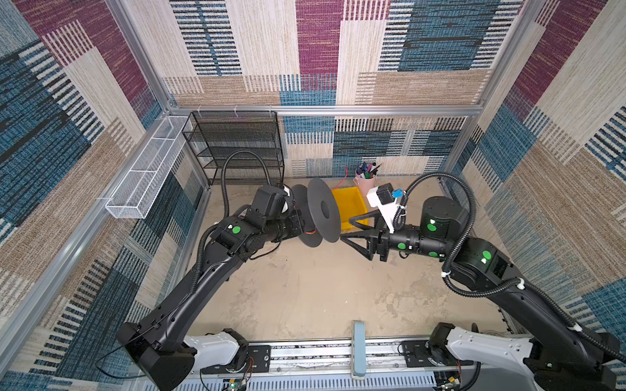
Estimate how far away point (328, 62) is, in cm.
85.6
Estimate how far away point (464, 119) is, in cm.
105.1
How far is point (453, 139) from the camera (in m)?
1.130
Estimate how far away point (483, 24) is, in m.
0.784
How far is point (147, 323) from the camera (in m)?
0.390
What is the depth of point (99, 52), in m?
0.661
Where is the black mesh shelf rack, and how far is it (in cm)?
(235, 145), 112.2 cm
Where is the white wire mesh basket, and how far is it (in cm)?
(134, 196), 71.5 cm
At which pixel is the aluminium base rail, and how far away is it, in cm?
(322, 365), 73.6 cm
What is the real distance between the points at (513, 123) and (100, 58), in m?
1.263
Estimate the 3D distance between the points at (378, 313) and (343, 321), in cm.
12.2
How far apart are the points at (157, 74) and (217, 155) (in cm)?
37.6
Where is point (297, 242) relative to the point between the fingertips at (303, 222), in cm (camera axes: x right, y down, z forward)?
-1.5, 5.2, -3.0
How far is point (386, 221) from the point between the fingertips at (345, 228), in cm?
10.5
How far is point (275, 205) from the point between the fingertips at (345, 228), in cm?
16.6
